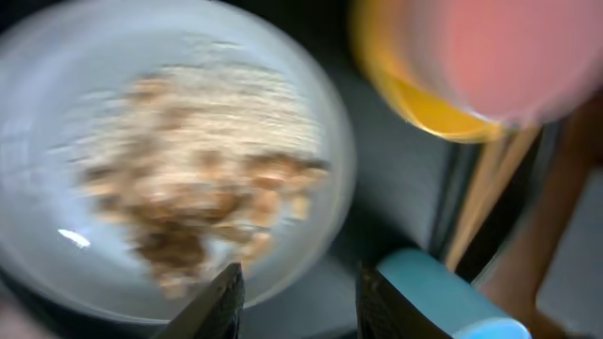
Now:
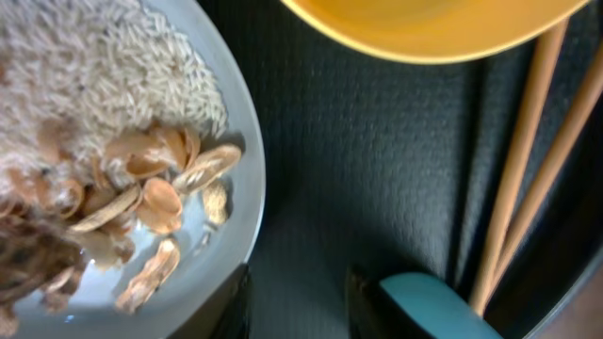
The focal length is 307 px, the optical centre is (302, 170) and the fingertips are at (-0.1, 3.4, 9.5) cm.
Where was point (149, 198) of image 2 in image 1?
[260, 203]
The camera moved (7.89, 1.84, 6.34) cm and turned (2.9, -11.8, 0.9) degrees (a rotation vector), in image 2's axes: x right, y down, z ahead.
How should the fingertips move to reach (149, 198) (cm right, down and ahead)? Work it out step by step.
Same point in image 1: (260, 203)
Lens distortion: small
Corrected for the turn = (260, 203) rotated by (-2.9, 11.8, -0.9) degrees = (324, 219)
Parallax in x = 324 − 149 = 175 px
Pixels from centre = 324 − 302 = 22 px
Depth = (focal length × move right − pixels from centre × move ahead) ÷ parallax = (307 × 7.89 − 22 × 6.34) ÷ 175 = (2422.23 − 139.48) ÷ 175 = 2282.75 ÷ 175 = 13.0 cm
Right of the camera = (x − centre x) × depth ÷ focal length = (149 − 302) × 13.0 ÷ 307 = -6.5 cm
Down from the camera = (y − centre y) × depth ÷ focal length = (198 − 170) × 13.0 ÷ 307 = 1.2 cm
Offset = (right, down, depth) − fingertips = (-6.5, 1.2, 13.0) − (-0.1, 3.4, 9.5) = (-6.4, -2.2, 3.5) cm
Between the fingers? no
